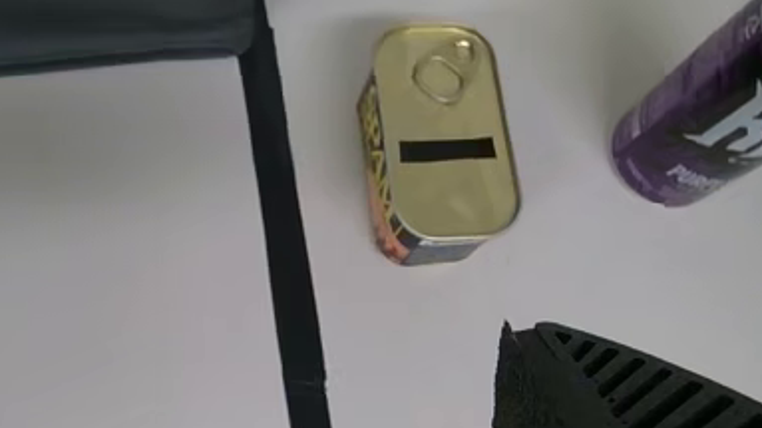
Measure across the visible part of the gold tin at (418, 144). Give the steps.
True size: about 6.0 cm
Edge pixels: (367, 151), (506, 134)
Size in the image = sqrt((506 - 367)^2 + (151 - 134)^2) = 140 px
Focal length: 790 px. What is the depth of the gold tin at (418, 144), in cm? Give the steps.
Depth = focal length * true size / size in the image = 790 * 6.0 / 140 = 33.9 cm
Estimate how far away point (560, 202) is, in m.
0.386
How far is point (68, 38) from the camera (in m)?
0.363
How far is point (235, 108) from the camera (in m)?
0.380
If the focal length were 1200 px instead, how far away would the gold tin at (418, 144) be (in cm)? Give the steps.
Depth = focal length * true size / size in the image = 1200 * 6.0 / 140 = 51.4 cm
